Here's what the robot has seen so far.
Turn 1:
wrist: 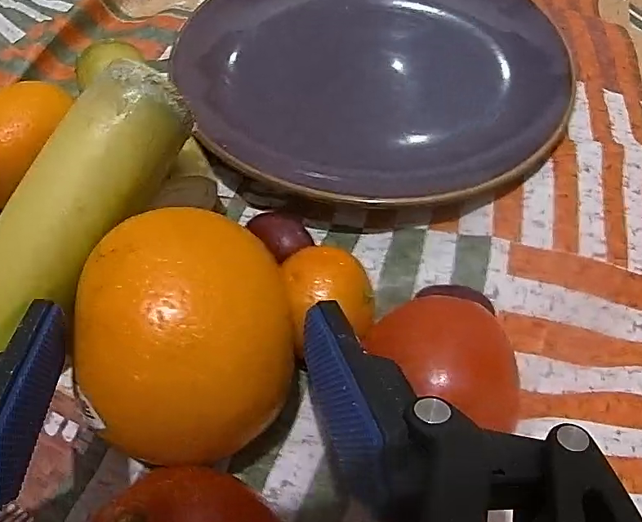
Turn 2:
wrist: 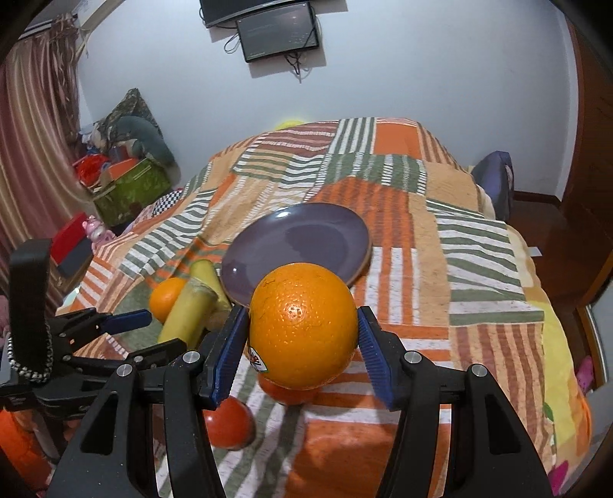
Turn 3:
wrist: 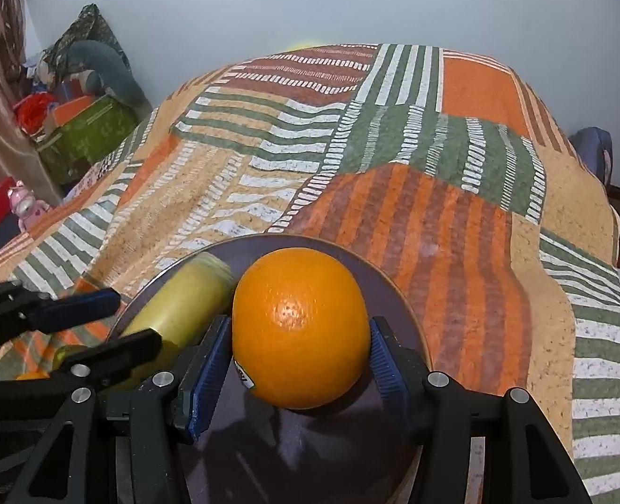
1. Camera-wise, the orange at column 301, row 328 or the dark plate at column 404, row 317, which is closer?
The orange
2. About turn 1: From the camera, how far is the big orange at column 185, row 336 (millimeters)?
101 mm
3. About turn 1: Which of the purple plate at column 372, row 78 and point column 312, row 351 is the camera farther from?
The purple plate at column 372, row 78
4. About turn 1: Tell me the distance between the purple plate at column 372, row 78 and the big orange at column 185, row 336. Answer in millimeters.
165 mm
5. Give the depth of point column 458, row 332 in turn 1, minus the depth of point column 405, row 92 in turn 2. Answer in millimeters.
-825 mm
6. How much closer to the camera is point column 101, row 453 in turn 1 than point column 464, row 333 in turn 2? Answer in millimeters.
46 mm
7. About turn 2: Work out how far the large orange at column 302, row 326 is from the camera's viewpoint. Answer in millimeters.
95 mm
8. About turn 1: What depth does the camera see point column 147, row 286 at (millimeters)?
103 mm
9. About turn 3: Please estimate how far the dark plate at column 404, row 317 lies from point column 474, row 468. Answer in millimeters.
85 mm
